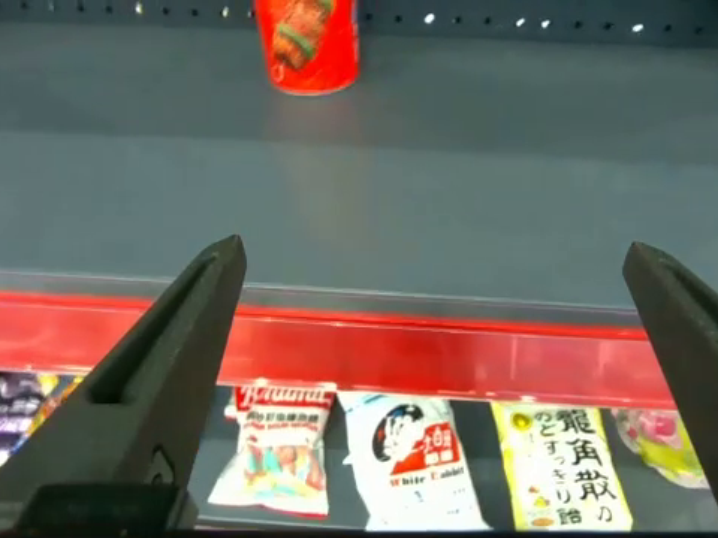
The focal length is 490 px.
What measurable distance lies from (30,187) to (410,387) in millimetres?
233

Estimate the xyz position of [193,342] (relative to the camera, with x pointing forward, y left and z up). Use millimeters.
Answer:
(99, 32, -15)

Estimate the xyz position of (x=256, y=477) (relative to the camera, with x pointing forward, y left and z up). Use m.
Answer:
(0.548, 0.111, -0.229)

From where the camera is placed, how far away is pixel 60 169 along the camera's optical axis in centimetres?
29.7

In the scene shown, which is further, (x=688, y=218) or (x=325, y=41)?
(x=325, y=41)

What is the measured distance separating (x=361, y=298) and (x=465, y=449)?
0.433 meters

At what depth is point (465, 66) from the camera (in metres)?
0.378

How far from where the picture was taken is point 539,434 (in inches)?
22.08

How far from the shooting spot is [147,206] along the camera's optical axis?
269 millimetres

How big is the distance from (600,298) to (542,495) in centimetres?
39.8

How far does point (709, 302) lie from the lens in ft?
0.319

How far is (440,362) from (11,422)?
62.1cm

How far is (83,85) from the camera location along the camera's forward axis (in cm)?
37.0

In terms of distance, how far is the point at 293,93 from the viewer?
1.155 ft

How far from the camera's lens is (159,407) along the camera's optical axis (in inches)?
3.29

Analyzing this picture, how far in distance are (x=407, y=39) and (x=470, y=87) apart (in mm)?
92

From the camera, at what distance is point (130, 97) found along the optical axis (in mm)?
355

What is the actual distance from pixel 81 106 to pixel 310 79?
6.05 inches

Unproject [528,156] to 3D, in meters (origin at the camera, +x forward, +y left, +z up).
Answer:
(0.292, -0.103, 0.068)

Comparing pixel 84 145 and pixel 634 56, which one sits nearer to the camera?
pixel 84 145

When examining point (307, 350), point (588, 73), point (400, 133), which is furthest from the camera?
point (588, 73)

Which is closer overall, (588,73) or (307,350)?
(307,350)

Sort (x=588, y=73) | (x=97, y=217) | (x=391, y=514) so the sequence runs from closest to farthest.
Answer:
(x=97, y=217), (x=588, y=73), (x=391, y=514)
